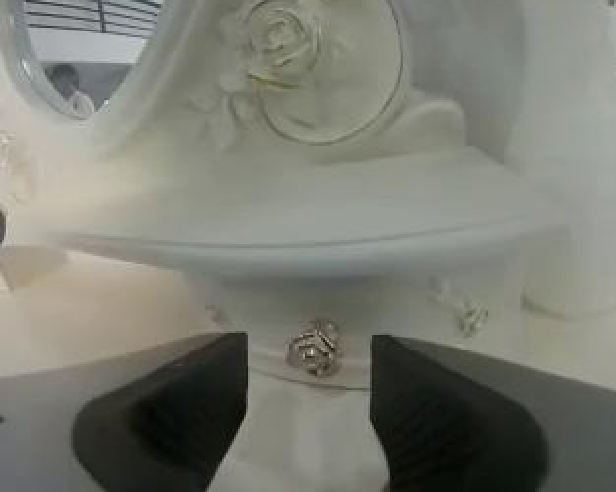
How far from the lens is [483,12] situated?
142mm

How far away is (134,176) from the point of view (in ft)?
0.941

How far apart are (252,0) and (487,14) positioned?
0.169 metres

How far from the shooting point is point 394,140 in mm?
194

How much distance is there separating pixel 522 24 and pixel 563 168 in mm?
87

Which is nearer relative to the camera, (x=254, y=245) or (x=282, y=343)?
(x=254, y=245)

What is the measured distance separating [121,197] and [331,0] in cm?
28.9

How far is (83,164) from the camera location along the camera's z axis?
0.303 meters

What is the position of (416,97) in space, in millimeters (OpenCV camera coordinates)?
(74, -98, 176)

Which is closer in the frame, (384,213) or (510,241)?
(510,241)

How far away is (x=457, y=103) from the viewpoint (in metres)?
0.175

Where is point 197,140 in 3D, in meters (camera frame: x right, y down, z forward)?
(-0.099, -0.091, 0.244)

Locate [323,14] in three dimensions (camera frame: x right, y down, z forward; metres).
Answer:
(0.010, -0.154, 0.162)

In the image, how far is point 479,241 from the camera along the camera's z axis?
0.282 ft

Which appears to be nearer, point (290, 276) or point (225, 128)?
point (290, 276)

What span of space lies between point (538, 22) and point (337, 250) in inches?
6.24

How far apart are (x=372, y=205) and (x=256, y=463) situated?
0.146 meters

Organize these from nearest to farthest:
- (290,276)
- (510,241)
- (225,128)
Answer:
(510,241) → (290,276) → (225,128)

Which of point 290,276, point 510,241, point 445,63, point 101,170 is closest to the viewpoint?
point 510,241

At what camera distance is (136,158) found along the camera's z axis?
272 millimetres

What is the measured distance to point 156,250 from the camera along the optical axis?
13.5 cm

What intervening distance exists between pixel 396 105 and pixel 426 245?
132mm

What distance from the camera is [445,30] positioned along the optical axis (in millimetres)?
157
